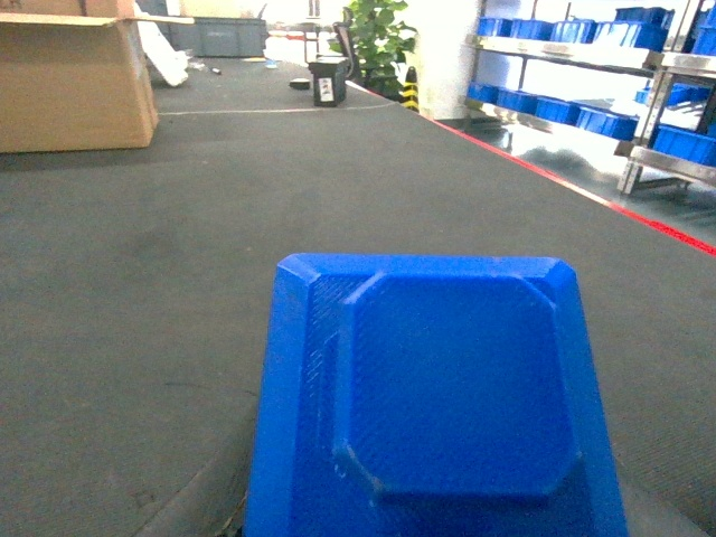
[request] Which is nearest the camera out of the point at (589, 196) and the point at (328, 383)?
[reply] The point at (328, 383).
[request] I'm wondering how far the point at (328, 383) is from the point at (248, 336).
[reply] 399 mm.
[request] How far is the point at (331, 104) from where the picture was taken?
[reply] 1470 mm.
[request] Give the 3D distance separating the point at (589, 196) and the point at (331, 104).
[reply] 931 mm.
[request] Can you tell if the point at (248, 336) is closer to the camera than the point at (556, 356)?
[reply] No.
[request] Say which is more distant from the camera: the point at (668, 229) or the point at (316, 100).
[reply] The point at (316, 100).
